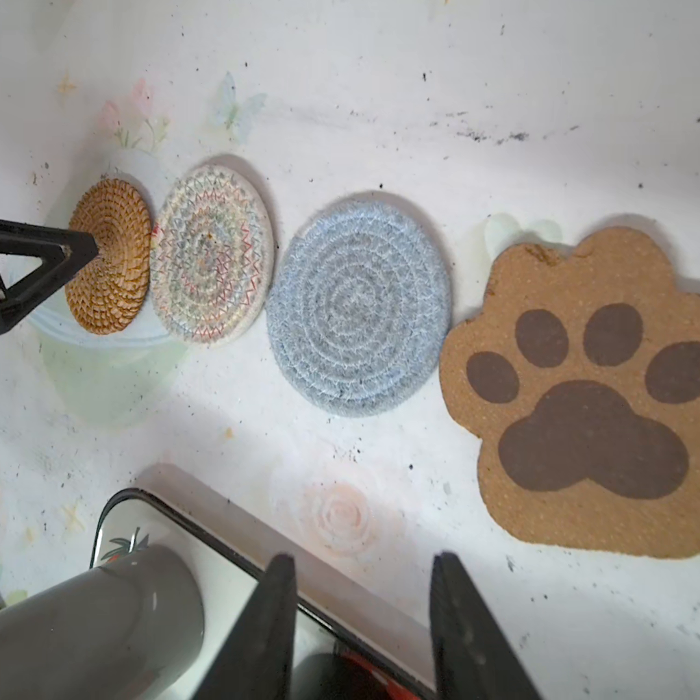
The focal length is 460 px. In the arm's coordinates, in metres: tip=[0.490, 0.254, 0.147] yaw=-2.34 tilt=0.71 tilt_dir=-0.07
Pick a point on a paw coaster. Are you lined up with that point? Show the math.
Paw coaster: pixel (601, 372)
Where the gripper would land if lowered vertically: (495, 451)
Gap right in the image ≈ 0.043 m
Gap up in the image ≈ 0.033 m
Image right, in the arm's axes = (cos(yaw), sin(yaw)) = (cos(-2.34), sin(-2.34)) = (-0.696, -0.718)
Image up, in the arm's axes = (-sin(yaw), cos(yaw)) = (0.718, -0.696)
Move = gap right × image right + gap up × image up = 0.043 × (-0.696, -0.718) + 0.033 × (0.718, -0.696) = (-0.006, -0.054) m
Target = tip + move = (0.490, 0.254) + (-0.006, -0.054) = (0.484, 0.200) m
Length of the move = √((-0.006)² + (-0.054)²) = 0.054 m
Lined up (within 0.02 m)? 0.054 ≥ 0.02, so no
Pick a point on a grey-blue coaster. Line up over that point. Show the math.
Grey-blue coaster: pixel (358, 310)
Where the gripper would land if lowered vertically: (495, 451)
Gap right in the image ≈ -0.068 m
Gap up in the image ≈ 0.060 m
Image right, in the arm's axes = (cos(yaw), sin(yaw)) = (cos(-2.34), sin(-2.34)) = (-0.696, -0.718)
Image up, in the arm's axes = (-sin(yaw), cos(yaw)) = (0.718, -0.696)
Move = gap right × image right + gap up × image up = -0.068 × (-0.696, -0.718) + 0.060 × (0.718, -0.696) = (0.090, 0.007) m
Target = tip + move = (0.490, 0.254) + (0.090, 0.007) = (0.580, 0.261) m
Length of the move = √(0.090² + 0.007²) = 0.090 m
Already lined up (within 0.02 m)? 0.090 ≥ 0.02, so no
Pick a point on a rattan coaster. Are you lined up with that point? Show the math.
Rattan coaster: pixel (107, 290)
Where the gripper would land if lowered vertically: (495, 451)
Gap right in the image ≈ -0.272 m
Gap up in the image ≈ 0.081 m
Image right, in the arm's axes = (cos(yaw), sin(yaw)) = (cos(-2.34), sin(-2.34)) = (-0.696, -0.718)
Image up, in the arm's axes = (-sin(yaw), cos(yaw)) = (0.718, -0.696)
Move = gap right × image right + gap up × image up = -0.272 × (-0.696, -0.718) + 0.081 × (0.718, -0.696) = (0.247, 0.139) m
Target = tip + move = (0.490, 0.254) + (0.247, 0.139) = (0.737, 0.393) m
Length of the move = √(0.247² + 0.139²) = 0.283 m
Lined up (within 0.02 m)? 0.283 ≥ 0.02, so no
